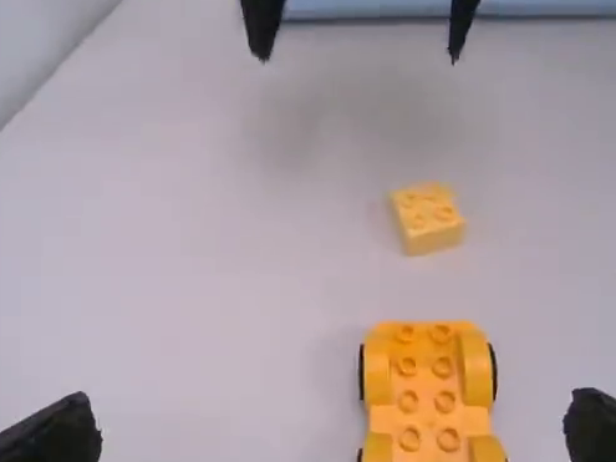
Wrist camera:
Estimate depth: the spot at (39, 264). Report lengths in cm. 33.1
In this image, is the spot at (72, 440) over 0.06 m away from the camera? Yes.
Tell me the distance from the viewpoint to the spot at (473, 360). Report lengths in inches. 8.1
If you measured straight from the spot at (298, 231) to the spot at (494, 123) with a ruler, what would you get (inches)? 6.4
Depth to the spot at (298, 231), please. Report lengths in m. 0.311
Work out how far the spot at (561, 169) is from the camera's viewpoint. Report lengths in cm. 30.6
